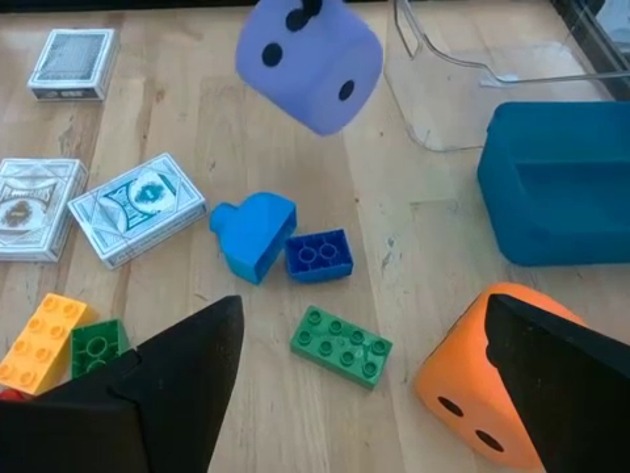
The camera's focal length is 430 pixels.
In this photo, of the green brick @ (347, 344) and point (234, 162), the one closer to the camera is the green brick @ (347, 344).
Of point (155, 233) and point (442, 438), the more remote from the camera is point (155, 233).
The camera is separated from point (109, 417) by 0.052 meters.
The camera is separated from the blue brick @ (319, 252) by 0.319 meters.
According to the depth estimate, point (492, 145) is 0.345 meters from the camera.
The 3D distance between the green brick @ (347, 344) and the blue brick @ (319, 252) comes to 0.072 meters.
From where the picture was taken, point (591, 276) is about 0.337 meters away.
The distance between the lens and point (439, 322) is 0.315 meters.
